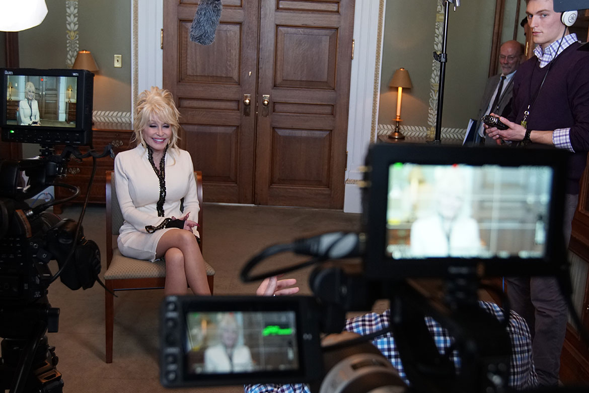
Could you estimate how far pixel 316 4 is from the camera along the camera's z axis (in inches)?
202

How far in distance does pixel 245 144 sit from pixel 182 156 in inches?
96.2

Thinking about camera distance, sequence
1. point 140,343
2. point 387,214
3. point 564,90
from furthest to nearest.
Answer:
point 140,343, point 564,90, point 387,214

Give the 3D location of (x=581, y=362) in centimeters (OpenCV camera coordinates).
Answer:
(110, 64, 238)

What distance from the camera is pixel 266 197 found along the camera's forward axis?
5438 mm

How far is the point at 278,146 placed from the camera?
17.6 feet

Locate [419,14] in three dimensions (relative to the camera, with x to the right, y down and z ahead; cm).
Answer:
(102, -150, 508)

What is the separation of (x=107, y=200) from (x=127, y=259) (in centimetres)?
30

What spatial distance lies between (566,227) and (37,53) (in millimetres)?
4542

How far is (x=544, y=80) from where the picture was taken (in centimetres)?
223

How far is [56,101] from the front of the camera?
1814 millimetres

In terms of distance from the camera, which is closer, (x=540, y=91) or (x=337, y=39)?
(x=540, y=91)

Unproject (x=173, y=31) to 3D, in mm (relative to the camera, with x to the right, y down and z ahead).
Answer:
(-1006, -1376, 5156)

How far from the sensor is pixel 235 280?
12.0ft

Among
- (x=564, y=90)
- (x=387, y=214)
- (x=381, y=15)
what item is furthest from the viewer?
(x=381, y=15)

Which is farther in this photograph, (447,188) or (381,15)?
(381,15)

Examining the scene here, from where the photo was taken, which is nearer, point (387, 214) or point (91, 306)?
point (387, 214)

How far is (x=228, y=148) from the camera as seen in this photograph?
5.36 metres

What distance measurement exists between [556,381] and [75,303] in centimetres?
237

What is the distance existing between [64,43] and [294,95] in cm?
198

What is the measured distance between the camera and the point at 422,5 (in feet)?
16.6

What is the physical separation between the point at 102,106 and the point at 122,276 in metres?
3.06

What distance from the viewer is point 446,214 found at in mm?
647
